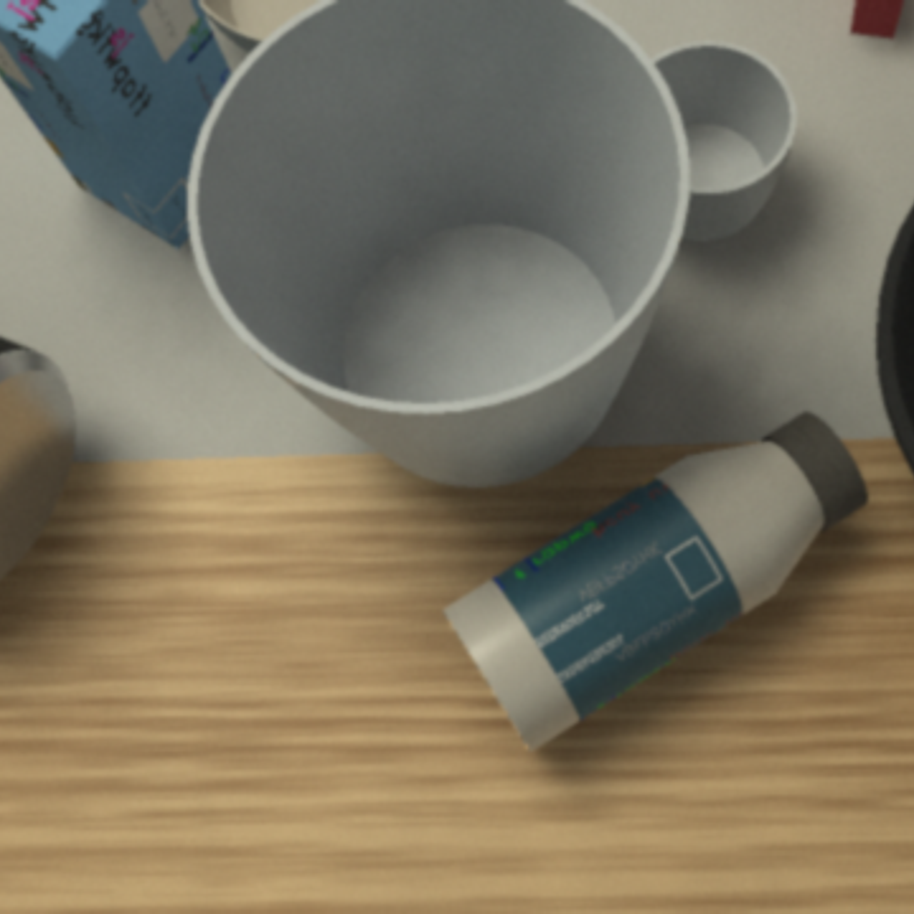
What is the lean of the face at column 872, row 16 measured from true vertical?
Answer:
about 0°
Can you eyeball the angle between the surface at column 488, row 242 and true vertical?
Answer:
about 90°
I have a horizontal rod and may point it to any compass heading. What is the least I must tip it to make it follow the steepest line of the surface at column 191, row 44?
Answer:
about 90°
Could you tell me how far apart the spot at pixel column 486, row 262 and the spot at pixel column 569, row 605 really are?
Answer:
about 0.124 metres
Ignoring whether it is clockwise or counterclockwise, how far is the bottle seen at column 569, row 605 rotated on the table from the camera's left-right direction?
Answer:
about 31°
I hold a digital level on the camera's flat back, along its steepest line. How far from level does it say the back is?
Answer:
about 21°
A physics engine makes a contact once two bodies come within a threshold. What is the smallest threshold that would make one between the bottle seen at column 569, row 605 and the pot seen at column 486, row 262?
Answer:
about 0.020 metres
